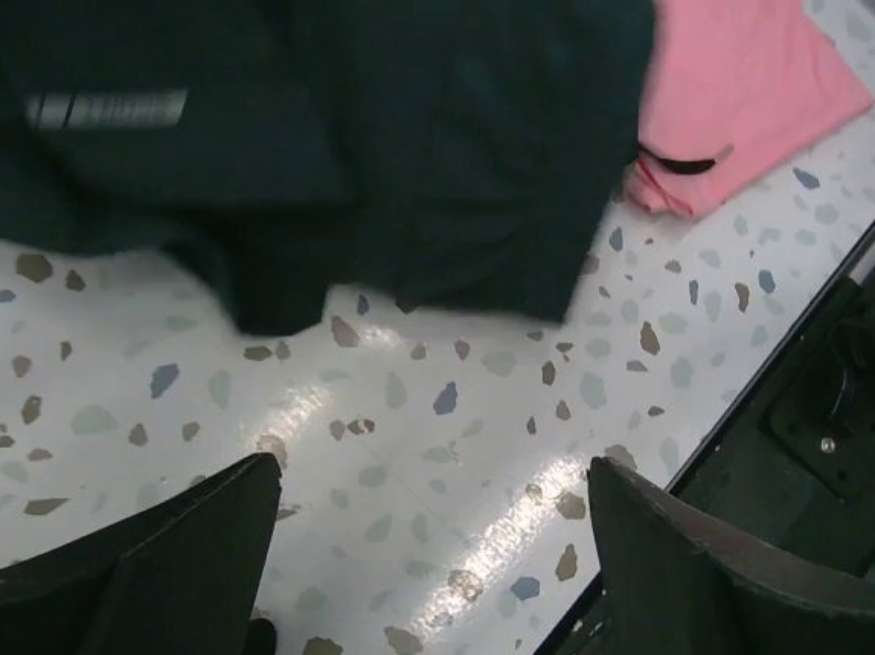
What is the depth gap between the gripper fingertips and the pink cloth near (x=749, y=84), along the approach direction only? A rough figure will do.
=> around 33 cm
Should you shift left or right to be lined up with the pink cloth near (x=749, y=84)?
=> right
